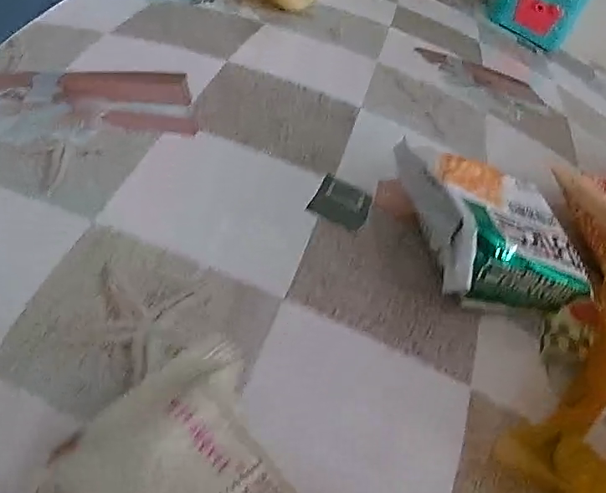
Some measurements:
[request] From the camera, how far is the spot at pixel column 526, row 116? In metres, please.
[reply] Roughly 0.298 m.
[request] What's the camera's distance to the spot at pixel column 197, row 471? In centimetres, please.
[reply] Depth: 9.7 cm.
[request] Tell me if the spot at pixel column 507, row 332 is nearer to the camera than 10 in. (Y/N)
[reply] Y
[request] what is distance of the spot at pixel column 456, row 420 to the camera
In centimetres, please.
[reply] 14.6 cm from the camera.
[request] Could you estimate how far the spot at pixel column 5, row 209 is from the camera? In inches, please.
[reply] I'd say 6.0 in.
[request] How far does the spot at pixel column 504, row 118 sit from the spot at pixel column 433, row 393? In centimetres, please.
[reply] Best guess: 19.9 cm.
